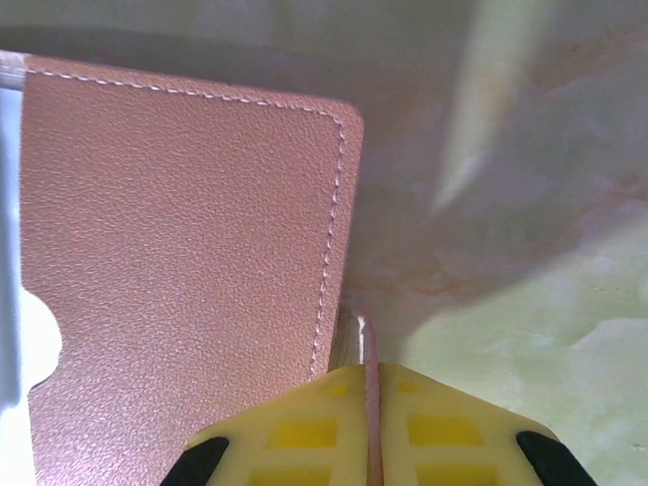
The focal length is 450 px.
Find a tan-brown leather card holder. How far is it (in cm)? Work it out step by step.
Pixel: (185, 212)
Endpoints: (23, 270), (339, 281)
Apparent size = √((339 - 23)² + (281 - 270)²) = 316 px
True size ≈ 5.8 cm
Depth = focal length × true size / apparent size = 450 × 5.8 / 316 = 8.3 cm
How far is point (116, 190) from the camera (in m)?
0.079
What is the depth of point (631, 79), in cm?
8.9
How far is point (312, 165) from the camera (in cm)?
8.2
